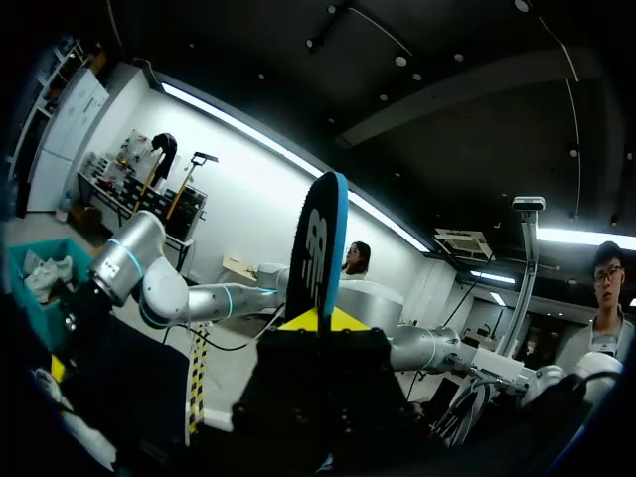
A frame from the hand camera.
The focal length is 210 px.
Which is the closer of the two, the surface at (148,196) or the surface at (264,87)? The surface at (148,196).
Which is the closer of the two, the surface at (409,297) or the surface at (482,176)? The surface at (482,176).
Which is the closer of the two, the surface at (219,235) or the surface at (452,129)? The surface at (452,129).
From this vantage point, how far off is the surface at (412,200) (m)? 3.85 meters.
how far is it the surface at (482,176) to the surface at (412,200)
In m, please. 1.66 meters.
